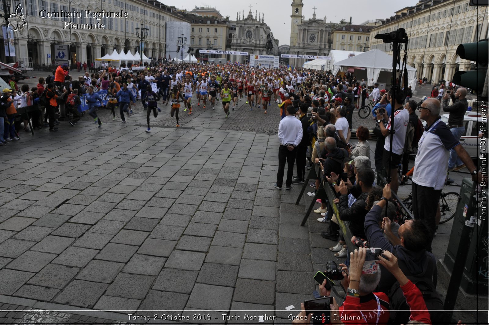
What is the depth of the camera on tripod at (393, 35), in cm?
386.1
